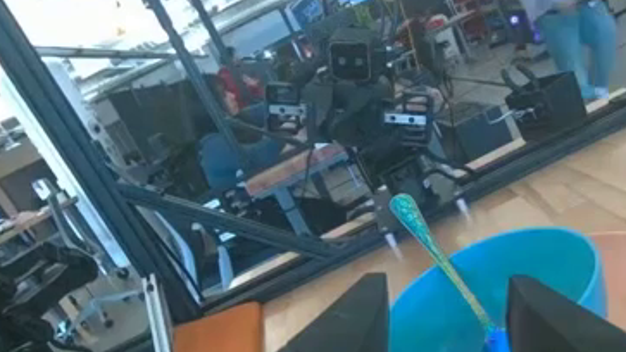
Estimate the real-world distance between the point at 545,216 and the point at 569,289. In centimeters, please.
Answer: approx. 26 centimeters
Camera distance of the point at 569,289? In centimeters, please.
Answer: approx. 35 centimeters
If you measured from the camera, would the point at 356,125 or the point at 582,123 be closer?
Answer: the point at 356,125
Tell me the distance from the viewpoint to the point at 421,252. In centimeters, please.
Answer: approx. 68 centimeters
